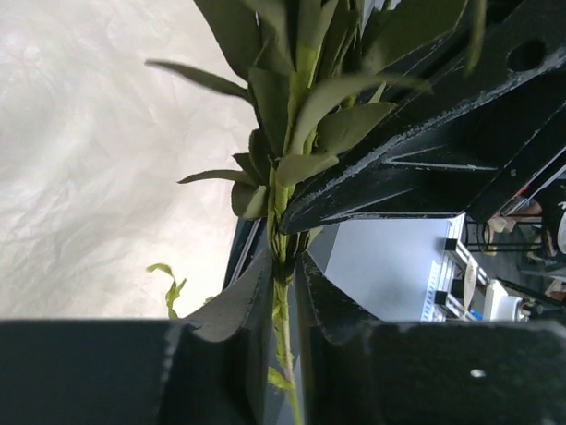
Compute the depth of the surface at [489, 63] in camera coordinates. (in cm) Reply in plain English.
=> Looking through the camera, the surface at [489, 63] is about 9.9 cm away.
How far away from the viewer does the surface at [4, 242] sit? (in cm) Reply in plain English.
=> Seen from the camera, the surface at [4, 242] lies at a depth of 26.0 cm.
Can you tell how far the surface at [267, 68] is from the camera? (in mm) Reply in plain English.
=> The distance from the camera to the surface at [267, 68] is 96 mm.
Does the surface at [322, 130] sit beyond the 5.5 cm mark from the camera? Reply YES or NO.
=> YES.
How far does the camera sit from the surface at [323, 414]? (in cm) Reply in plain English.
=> The surface at [323, 414] sits 6.6 cm from the camera.
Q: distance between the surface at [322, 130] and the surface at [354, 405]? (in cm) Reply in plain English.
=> The vector from the surface at [322, 130] to the surface at [354, 405] has a length of 8.4 cm.
